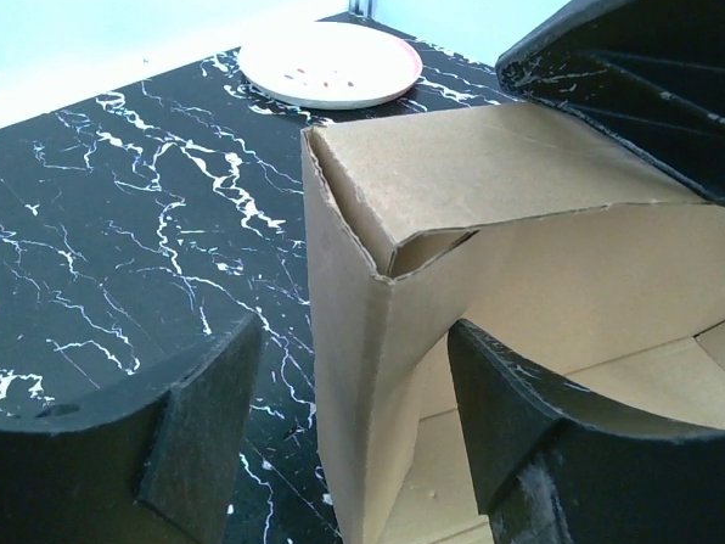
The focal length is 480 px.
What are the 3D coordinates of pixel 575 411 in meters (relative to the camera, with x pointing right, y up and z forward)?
(0.035, -0.023, 0.077)

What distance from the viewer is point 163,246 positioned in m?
0.341

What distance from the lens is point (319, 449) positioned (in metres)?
0.237

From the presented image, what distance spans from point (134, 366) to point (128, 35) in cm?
40.5

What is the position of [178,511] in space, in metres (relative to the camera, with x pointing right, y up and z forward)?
(-0.035, -0.046, 0.090)

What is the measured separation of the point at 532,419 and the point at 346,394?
0.063 metres

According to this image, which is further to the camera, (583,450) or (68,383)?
(68,383)

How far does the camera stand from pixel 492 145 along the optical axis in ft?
0.413

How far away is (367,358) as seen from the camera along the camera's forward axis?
0.367 feet

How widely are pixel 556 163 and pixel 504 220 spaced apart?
0.032 m

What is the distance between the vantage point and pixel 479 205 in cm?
10.5

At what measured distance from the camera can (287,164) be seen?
0.419 meters

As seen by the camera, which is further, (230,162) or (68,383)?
(230,162)

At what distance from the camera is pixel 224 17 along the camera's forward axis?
0.583 m

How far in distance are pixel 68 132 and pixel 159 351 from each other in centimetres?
27.4

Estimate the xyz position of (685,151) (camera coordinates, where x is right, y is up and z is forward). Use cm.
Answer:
(8.1, 3.0, 11.8)

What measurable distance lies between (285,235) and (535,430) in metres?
0.295

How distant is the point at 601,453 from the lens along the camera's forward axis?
6.2 centimetres

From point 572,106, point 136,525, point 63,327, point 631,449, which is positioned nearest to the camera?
point 631,449

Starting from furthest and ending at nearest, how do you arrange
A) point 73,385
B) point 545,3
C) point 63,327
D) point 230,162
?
1. point 545,3
2. point 230,162
3. point 63,327
4. point 73,385

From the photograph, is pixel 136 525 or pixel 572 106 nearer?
pixel 136 525

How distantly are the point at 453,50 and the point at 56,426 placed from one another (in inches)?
25.67

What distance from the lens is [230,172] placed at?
0.406 m
